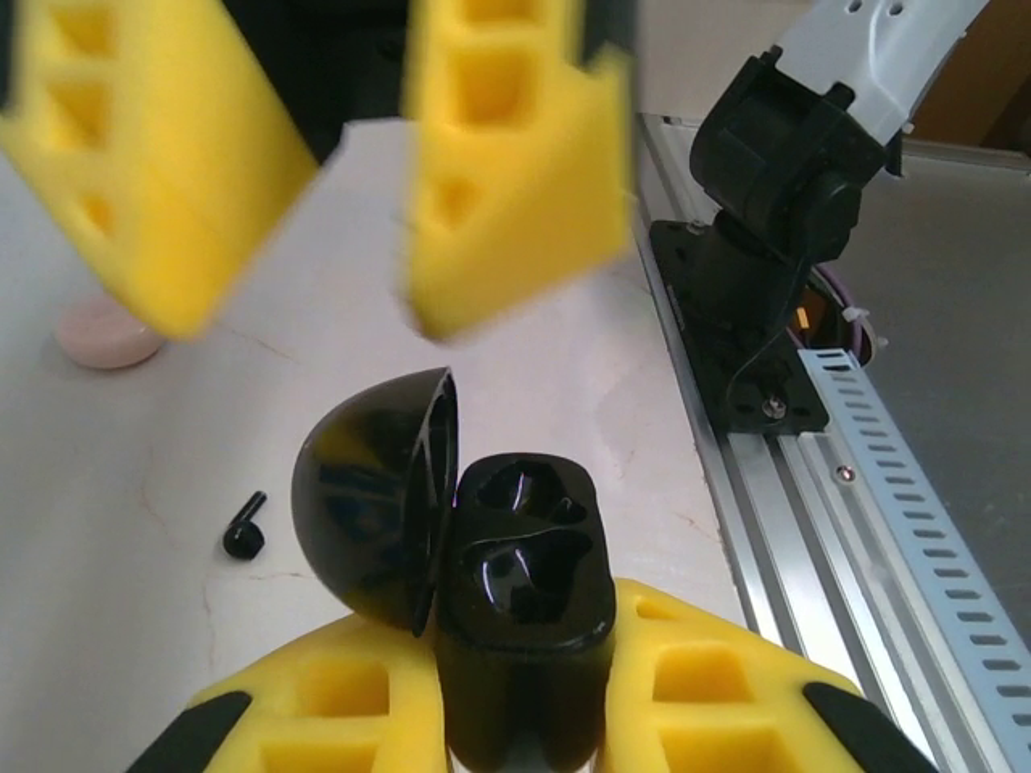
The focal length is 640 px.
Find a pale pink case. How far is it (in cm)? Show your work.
Position in the image: (108, 335)
Endpoints: (66, 310), (138, 365)
Size in the image = √((138 − 66)² + (365 − 310)²) = 91 px
Real size ≈ 4.5 cm
Distance = focal length × real size / size in the image = 640 × 4.5 / 91 = 31.6 cm
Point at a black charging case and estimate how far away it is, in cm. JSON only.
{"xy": [524, 556], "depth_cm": 7.9}
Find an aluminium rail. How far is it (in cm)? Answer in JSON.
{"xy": [870, 483], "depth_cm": 34.1}
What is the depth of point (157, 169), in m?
0.09
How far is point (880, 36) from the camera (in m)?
0.28
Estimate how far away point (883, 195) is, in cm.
59.3
